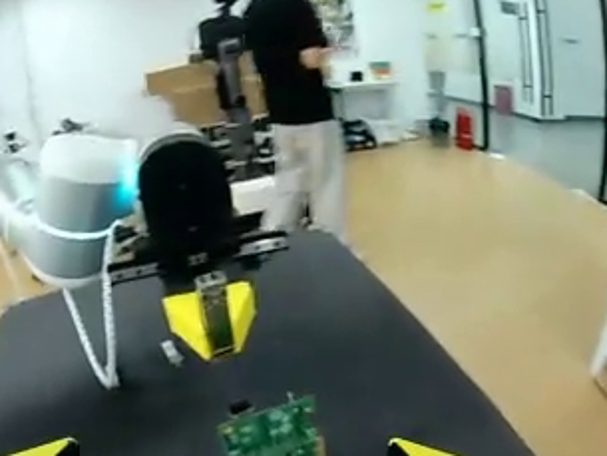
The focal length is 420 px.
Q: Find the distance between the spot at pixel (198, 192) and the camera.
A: The spot at pixel (198, 192) sits about 30.3 cm away.
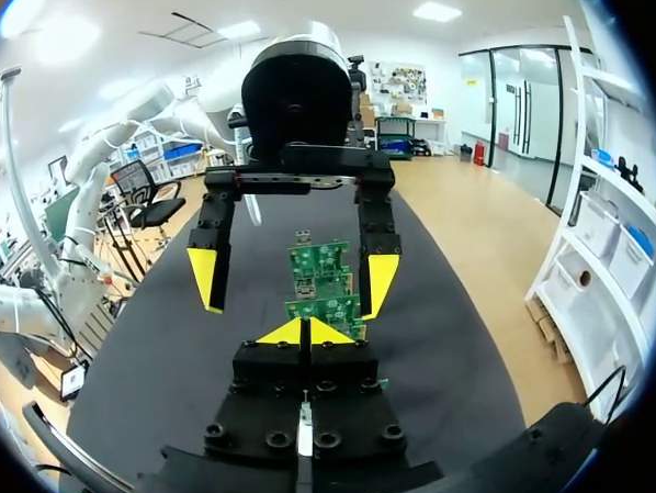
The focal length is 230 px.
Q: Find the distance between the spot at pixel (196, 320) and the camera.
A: The spot at pixel (196, 320) sits about 33.9 cm away.
